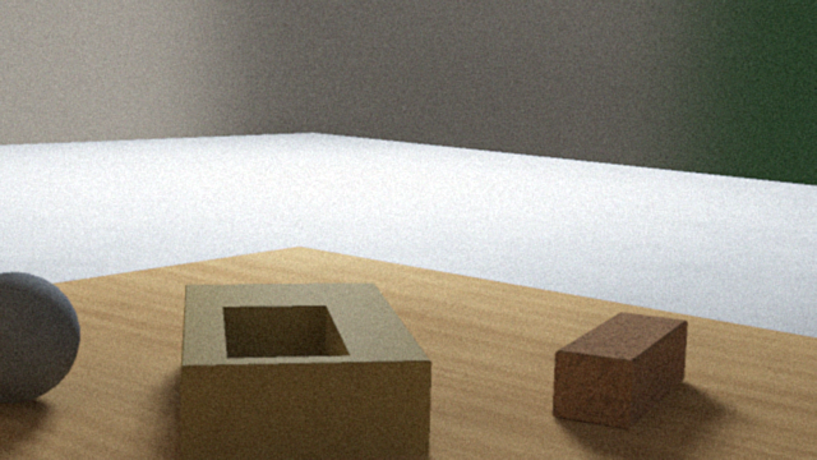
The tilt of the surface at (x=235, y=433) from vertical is 0 degrees.
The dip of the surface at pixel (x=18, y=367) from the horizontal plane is 77 degrees.
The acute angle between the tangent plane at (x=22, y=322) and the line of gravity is 26 degrees.
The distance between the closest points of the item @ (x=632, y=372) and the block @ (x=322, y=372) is 4.4 cm.
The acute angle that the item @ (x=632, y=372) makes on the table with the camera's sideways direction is 63 degrees.
